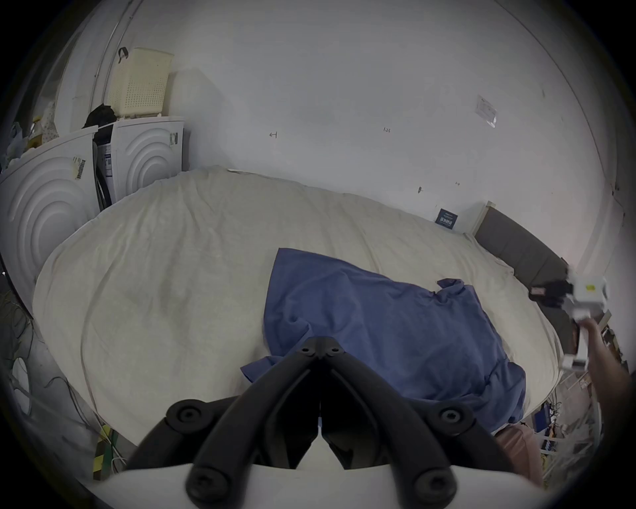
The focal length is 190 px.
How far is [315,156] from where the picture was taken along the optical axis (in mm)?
1032

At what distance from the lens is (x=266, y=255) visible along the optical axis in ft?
1.35

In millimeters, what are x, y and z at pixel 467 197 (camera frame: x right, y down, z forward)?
(1090, -427, 1061)

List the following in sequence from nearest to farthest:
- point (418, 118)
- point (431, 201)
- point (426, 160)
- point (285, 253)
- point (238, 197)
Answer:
1. point (285, 253)
2. point (238, 197)
3. point (418, 118)
4. point (426, 160)
5. point (431, 201)

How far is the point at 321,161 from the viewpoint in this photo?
1.05 m

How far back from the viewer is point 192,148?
100.0cm

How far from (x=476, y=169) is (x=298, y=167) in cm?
125.3

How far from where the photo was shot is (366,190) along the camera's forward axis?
1.12 m

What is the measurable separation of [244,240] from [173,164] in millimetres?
975

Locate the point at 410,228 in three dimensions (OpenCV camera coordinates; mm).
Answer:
(443, -128, 838)

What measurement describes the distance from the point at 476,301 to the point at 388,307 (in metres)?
0.34

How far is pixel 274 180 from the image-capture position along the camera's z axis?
0.97m

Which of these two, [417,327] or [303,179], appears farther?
[303,179]

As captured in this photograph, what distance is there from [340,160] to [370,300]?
946mm

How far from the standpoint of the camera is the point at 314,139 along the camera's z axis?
977 millimetres

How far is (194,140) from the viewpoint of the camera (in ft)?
3.18

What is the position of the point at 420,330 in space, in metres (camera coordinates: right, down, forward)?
(0.205, 0.152, 0.325)

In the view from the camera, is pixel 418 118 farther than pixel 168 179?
Yes

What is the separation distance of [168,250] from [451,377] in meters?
0.64

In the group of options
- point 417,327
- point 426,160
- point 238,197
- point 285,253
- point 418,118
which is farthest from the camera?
point 426,160

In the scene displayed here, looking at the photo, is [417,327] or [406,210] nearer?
[417,327]

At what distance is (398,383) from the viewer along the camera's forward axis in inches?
8.99

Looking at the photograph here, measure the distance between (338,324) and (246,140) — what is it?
1.19 m
